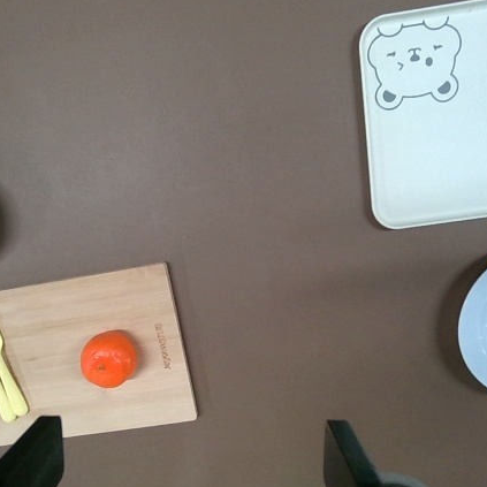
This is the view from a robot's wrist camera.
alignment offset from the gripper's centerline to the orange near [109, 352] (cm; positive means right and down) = -14, 8
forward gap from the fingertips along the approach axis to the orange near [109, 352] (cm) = 42
